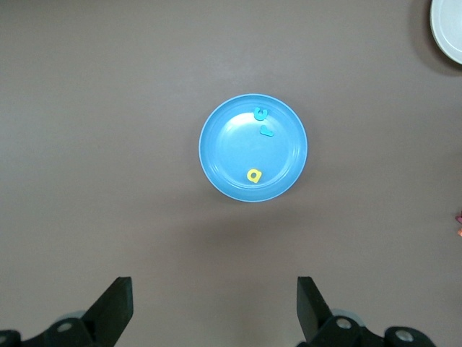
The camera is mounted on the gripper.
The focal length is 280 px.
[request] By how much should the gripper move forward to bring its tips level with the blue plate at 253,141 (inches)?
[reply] The blue plate at 253,141 is 14.7 inches ahead.
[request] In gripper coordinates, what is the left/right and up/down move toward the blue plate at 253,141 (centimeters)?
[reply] The gripper should go 4.7 centimeters right and 9.6 centimeters up.
